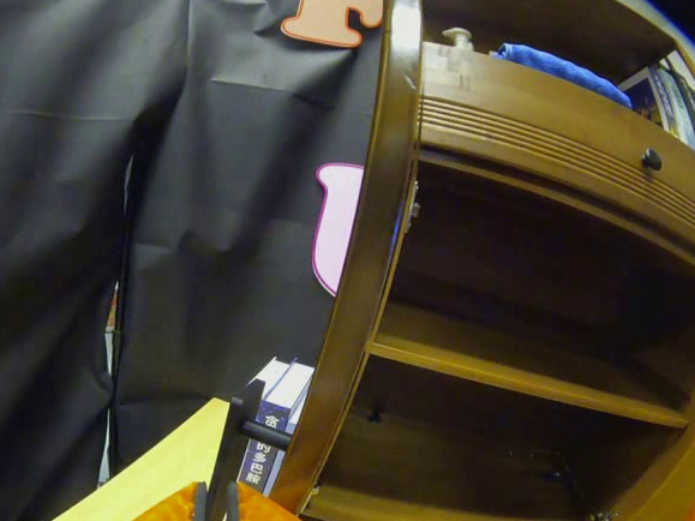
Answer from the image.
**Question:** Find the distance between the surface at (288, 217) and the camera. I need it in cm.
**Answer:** It's roughly 72.0cm from the lens.

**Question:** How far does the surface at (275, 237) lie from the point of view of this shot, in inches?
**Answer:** The surface at (275, 237) sits about 28.2in away.

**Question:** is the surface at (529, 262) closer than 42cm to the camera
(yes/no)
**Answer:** no

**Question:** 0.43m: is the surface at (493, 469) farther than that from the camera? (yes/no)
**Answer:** yes

